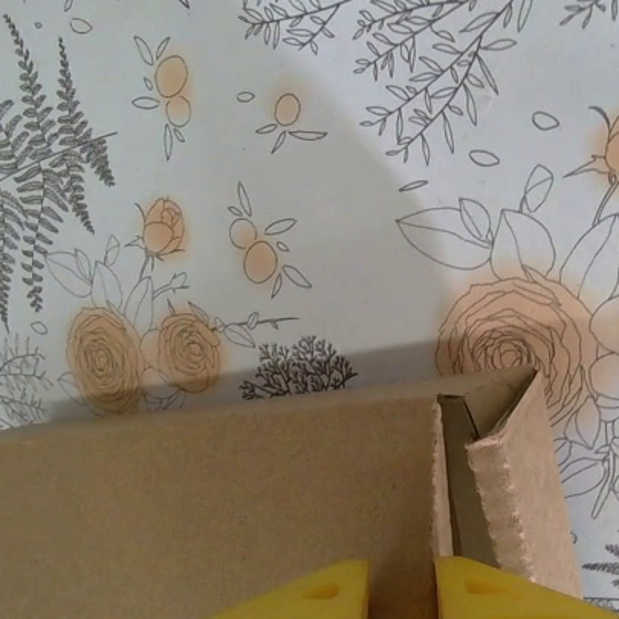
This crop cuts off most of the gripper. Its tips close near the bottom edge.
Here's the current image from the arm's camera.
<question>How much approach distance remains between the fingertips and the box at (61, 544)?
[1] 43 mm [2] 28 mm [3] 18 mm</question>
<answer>[1]</answer>
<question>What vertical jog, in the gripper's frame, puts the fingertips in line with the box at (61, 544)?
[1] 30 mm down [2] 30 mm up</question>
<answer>[1]</answer>
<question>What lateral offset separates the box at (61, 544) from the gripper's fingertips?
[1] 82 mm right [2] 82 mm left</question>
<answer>[2]</answer>
